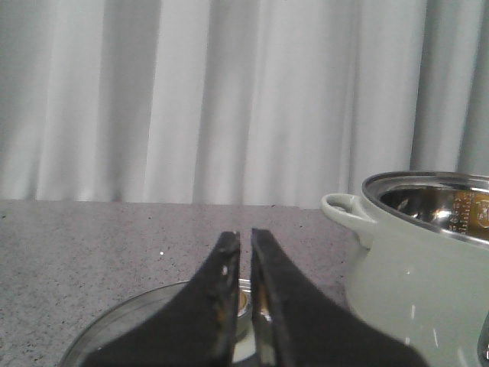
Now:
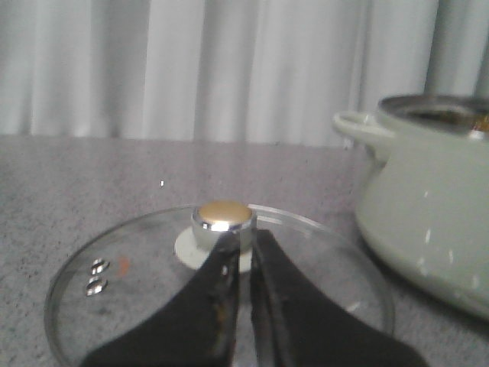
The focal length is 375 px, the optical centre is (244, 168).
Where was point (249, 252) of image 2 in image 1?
[244, 337]
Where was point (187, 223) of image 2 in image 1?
hidden
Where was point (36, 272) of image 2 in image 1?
[41, 355]
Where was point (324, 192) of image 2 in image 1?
[318, 260]
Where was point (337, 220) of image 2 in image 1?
[330, 292]
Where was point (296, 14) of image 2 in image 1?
[288, 88]
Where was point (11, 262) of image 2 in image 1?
[18, 344]
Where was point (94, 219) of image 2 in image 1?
[96, 295]
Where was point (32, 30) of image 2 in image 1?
[43, 104]
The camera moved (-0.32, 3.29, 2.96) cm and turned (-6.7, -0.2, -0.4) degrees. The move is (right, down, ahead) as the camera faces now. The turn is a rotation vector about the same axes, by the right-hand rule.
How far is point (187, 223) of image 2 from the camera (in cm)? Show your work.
Same point in image 1: hidden, so can't triangulate
Depth ≈ 38.5 cm
